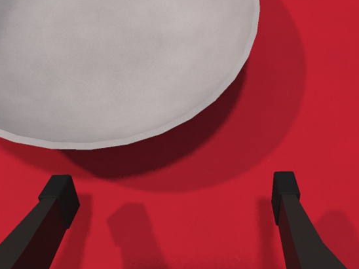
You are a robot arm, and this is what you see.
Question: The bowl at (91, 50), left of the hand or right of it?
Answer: Looks like left.

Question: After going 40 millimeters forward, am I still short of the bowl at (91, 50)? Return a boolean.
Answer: True

